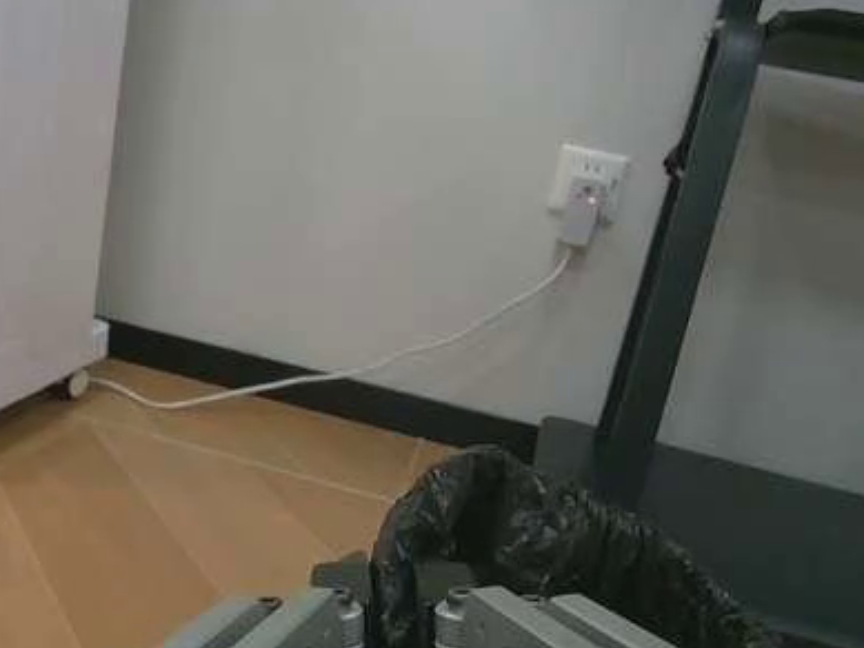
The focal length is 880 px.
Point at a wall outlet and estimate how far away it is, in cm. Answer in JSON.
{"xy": [591, 171], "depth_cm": 111.0}
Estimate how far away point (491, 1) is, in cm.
109.3
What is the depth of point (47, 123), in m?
0.89
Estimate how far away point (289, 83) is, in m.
1.18
